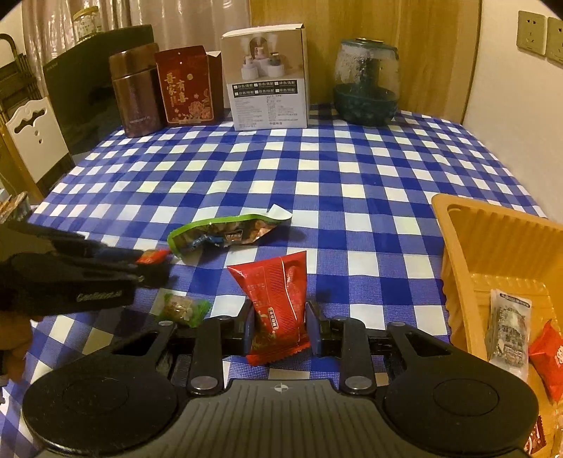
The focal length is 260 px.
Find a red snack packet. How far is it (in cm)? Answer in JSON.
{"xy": [274, 283], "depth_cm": 14.0}
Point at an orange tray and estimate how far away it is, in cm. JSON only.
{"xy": [485, 229], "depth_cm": 17.8}
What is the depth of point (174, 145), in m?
0.41
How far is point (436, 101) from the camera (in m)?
0.47
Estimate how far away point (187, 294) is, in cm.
21.1
